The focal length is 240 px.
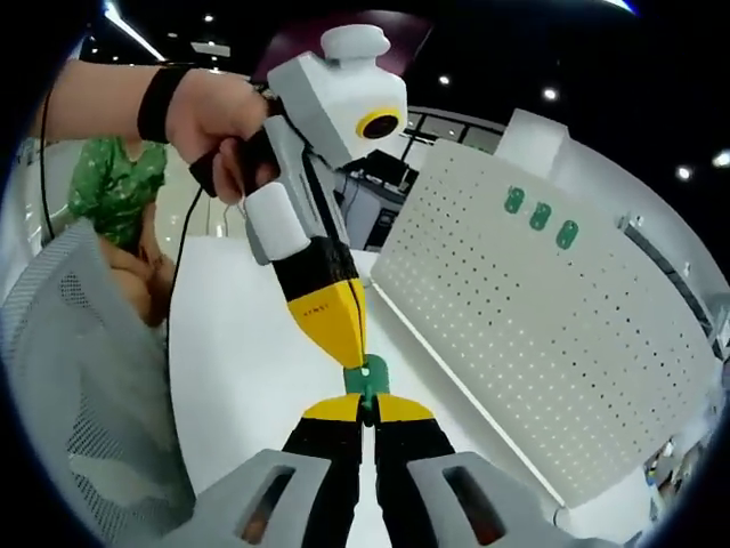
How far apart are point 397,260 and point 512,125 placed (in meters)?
2.846

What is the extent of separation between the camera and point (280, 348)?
0.307 m

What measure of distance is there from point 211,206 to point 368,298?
2576 mm

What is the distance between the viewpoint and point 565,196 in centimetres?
25.1

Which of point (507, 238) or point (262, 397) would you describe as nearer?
point (262, 397)

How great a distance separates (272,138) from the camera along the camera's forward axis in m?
0.088

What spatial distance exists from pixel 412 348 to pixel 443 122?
14.804 feet

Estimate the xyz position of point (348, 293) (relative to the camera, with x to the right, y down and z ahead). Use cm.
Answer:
(-1.0, 0.5, 11.8)

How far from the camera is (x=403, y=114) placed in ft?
0.375

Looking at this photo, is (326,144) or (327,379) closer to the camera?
(326,144)

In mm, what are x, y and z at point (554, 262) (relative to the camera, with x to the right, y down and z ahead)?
(270, -30, 273)

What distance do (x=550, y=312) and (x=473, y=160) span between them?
0.953ft

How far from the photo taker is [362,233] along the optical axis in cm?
230.1

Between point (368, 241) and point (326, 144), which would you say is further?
point (368, 241)

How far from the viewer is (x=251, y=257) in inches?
17.87

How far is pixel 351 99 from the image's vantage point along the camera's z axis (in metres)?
0.093

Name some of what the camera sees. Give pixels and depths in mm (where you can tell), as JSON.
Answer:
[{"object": "white pegboard", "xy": [548, 343], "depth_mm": 276}, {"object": "black wristband", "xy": [160, 104]}]

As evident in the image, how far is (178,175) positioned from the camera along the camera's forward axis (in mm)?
2026
